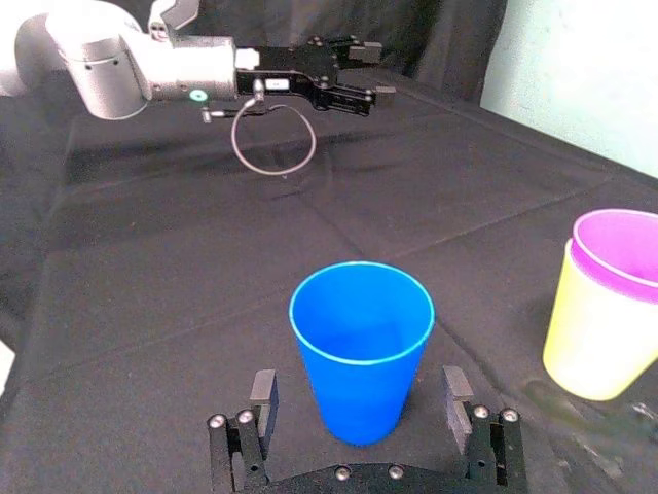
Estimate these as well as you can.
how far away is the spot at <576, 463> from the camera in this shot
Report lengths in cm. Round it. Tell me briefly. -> Estimated at 20cm.
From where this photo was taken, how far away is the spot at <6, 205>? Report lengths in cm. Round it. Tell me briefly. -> It's 83cm away.
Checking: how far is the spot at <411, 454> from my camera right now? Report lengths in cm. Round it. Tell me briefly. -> The camera is 21cm from the spot at <411, 454>.
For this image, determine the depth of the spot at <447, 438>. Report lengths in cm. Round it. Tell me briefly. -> Around 21cm.
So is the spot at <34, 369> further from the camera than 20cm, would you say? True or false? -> True
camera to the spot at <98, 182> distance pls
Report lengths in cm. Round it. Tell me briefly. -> It's roughly 47cm from the lens.
